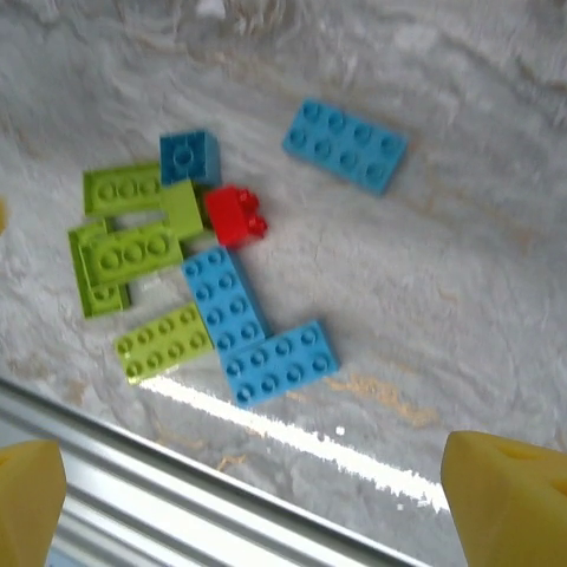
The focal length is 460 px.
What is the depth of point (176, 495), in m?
0.307
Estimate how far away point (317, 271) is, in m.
0.278
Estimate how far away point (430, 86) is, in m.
0.260
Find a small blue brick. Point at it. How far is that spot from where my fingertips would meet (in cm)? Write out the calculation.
Where the fingertips would meet: at (252, 458), depth ≈ 9.3 cm
Small blue brick: at (189, 152), depth ≈ 28.4 cm
Forward = object depth - fingertip depth = 28.4 - 9.3 = 19.1 cm
Right of the fingertips ≈ -3.7 cm
Down from the fingertips ≈ -11.6 cm
Distance = sqrt(forward^2 + right^2 + down^2) = sqrt(19.1^2 + (-3.7)^2 + (-11.6)^2) = 22.7 cm
